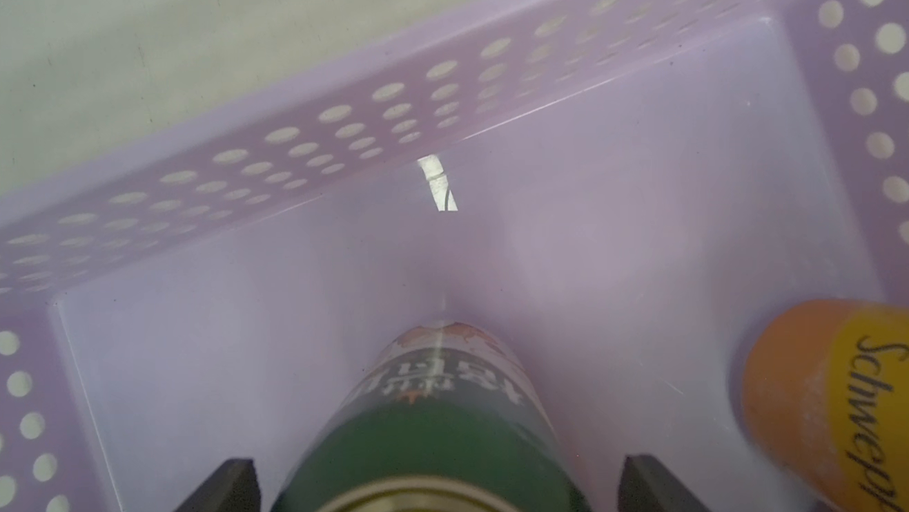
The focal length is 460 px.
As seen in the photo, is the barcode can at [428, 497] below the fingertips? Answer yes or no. Yes.
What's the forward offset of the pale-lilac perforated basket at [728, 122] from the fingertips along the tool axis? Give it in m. 0.110 meters or so.
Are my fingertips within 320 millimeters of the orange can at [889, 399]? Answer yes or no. Yes
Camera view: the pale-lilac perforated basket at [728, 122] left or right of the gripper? Right, no doubt.
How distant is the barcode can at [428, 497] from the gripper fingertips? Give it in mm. About 33 millimeters straight-line.
